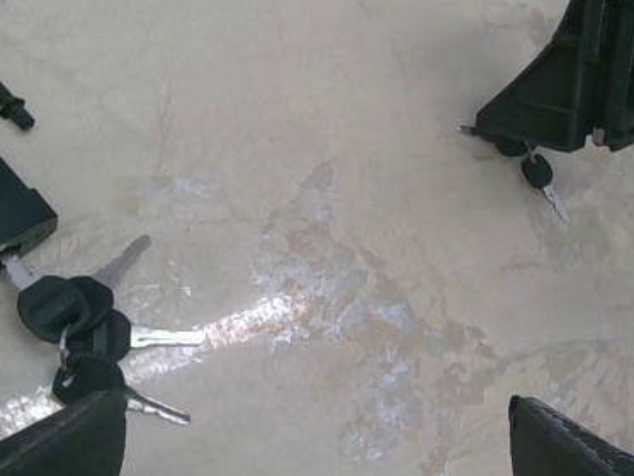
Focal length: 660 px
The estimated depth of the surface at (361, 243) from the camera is 390 mm.
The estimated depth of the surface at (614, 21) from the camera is 363 mm.
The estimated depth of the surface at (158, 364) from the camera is 316 mm.
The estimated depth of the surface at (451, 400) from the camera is 378 mm.
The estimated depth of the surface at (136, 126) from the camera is 355 mm.
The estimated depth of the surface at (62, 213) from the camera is 323 mm.
